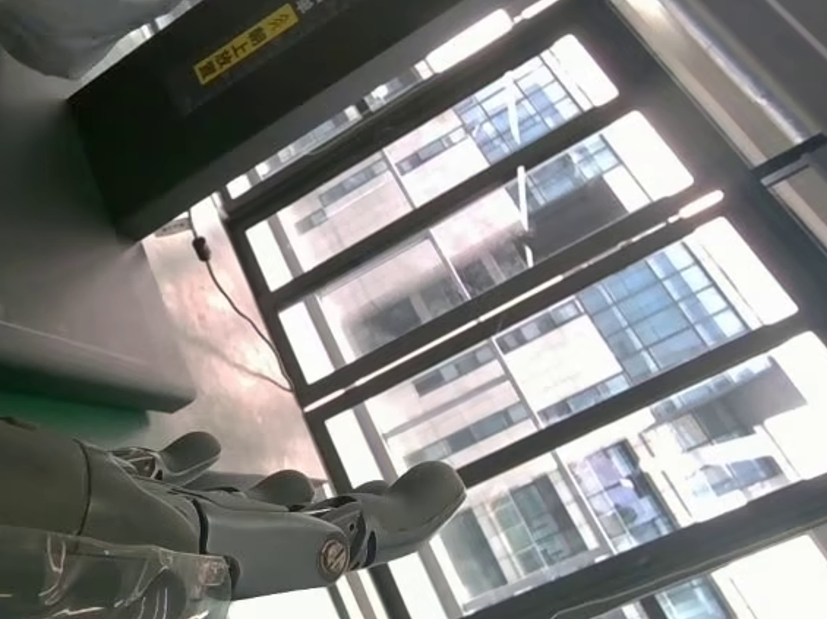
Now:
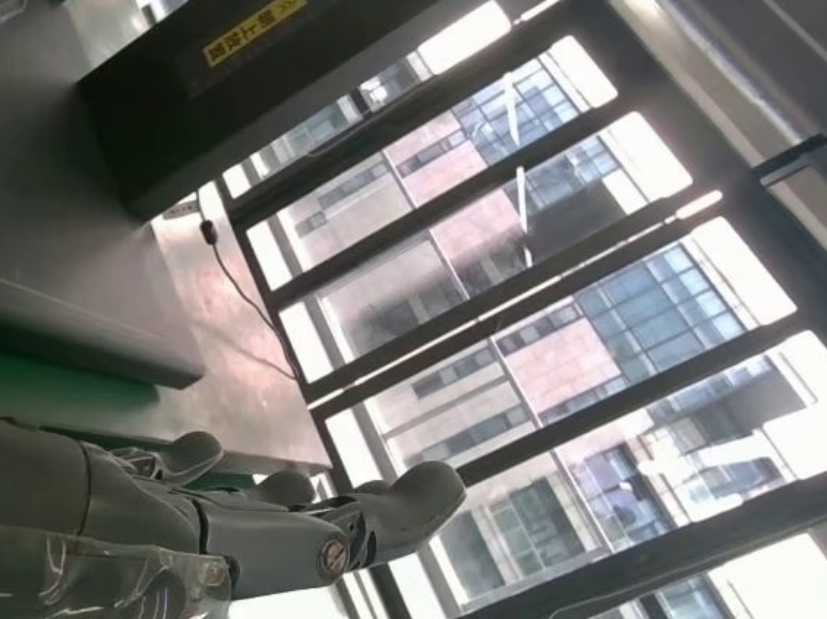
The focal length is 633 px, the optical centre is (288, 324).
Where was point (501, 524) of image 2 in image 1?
[502, 521]
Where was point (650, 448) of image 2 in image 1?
[651, 445]
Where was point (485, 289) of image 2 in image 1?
[485, 289]
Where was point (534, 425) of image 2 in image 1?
[535, 424]
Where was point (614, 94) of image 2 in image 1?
[614, 93]
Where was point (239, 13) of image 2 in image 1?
[229, 32]
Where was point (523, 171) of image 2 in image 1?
[524, 170]
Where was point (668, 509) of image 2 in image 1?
[669, 507]
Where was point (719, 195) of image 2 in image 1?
[721, 194]
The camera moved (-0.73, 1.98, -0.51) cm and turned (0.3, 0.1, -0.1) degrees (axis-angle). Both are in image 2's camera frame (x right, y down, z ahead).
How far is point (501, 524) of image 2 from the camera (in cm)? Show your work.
In image 1: (502, 521)
Lens distortion: small
Corrected for the turn = (502, 521) rotated by (-0.3, -0.1, 0.1) degrees = (501, 525)
Parallax in y = 525 − 524 = 1 px, too small to triangulate
Estimated depth ≈ 259.2 cm
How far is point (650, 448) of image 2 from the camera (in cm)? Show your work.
In image 1: (651, 445)
Lens distortion: small
Corrected for the turn = (651, 445) rotated by (-0.3, -0.1, 0.1) degrees = (650, 449)
Parallax in y = 449 − 448 = 1 px, too small to triangulate
Estimated depth ≈ 241.3 cm
